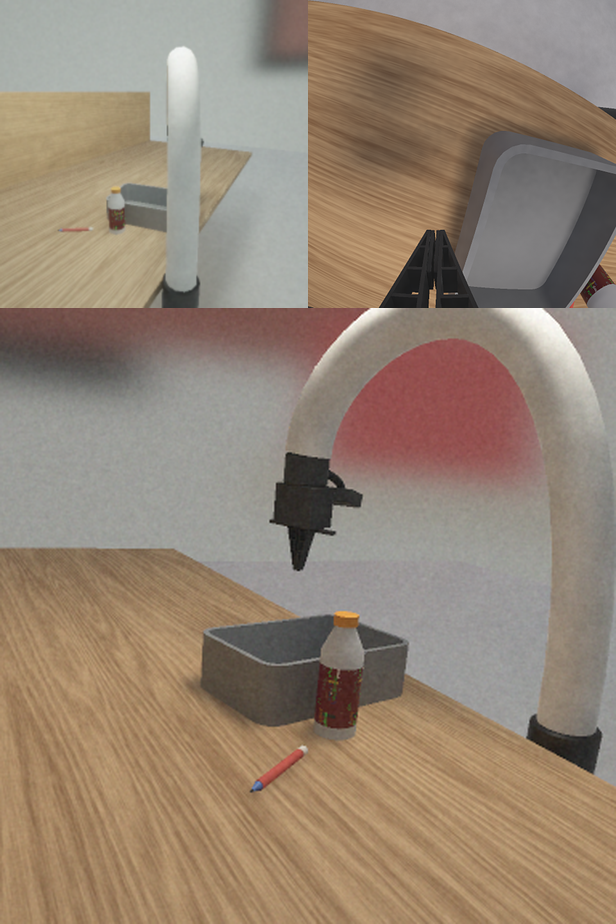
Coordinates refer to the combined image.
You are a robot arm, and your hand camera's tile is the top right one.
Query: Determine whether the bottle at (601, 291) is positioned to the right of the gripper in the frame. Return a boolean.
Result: True
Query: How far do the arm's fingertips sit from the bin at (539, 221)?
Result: The bin at (539, 221) is 21.4 cm away.
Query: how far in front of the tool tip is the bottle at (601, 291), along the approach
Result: 4.4 cm along the approach axis.
